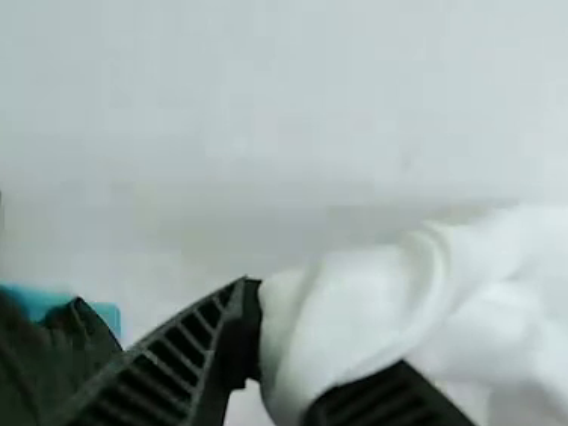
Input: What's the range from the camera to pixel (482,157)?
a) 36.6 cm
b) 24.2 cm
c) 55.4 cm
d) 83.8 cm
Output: a) 36.6 cm
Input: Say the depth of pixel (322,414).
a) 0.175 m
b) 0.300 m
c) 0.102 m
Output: c) 0.102 m
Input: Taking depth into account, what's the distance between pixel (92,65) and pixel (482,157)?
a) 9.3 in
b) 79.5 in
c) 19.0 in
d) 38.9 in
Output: a) 9.3 in
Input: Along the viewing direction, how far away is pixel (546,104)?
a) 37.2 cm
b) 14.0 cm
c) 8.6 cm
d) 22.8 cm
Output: a) 37.2 cm
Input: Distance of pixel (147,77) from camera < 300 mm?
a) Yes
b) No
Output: b) No
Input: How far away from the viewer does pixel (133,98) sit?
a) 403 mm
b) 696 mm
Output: a) 403 mm
